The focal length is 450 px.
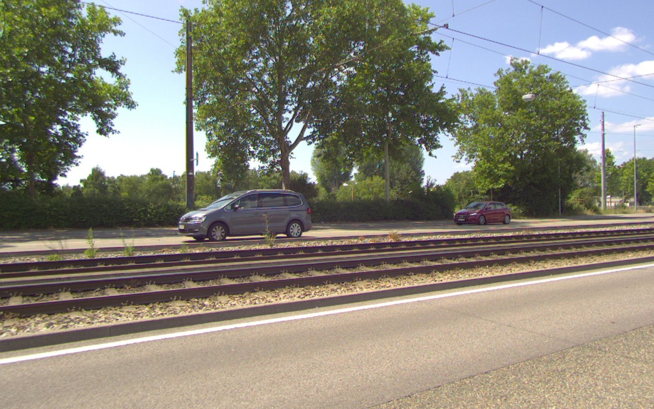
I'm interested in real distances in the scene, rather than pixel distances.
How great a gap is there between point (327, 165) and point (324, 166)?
11.9 inches

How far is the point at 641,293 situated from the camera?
7.25 m

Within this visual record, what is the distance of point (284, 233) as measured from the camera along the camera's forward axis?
659 inches

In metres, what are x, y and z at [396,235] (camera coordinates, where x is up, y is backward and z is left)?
(-1.07, -16.30, -2.45)

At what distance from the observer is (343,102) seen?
29.2 meters

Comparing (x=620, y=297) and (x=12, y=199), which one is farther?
(x=12, y=199)

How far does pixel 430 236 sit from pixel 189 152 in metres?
15.0

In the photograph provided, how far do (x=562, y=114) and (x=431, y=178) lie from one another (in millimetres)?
13995

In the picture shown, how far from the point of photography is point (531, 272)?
353 inches

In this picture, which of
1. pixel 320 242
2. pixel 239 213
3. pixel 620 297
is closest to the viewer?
pixel 620 297

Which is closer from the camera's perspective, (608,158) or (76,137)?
(76,137)

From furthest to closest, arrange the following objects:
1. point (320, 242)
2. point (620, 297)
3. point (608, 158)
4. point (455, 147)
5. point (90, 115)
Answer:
point (608, 158), point (455, 147), point (90, 115), point (320, 242), point (620, 297)

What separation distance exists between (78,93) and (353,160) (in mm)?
21334

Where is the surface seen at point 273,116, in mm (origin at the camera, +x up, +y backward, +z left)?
(5482, -28739, 3524)

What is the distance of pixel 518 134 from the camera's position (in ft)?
142

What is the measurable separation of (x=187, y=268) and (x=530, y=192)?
44722mm

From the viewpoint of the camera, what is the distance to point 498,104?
45.5m

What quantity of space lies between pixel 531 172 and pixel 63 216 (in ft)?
135

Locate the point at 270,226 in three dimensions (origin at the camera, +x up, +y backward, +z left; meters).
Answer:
(-0.74, -15.37, 1.97)

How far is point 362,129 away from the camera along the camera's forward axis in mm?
33068

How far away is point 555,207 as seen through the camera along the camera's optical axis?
1966 inches

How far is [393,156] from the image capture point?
127ft

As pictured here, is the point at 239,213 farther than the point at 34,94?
No
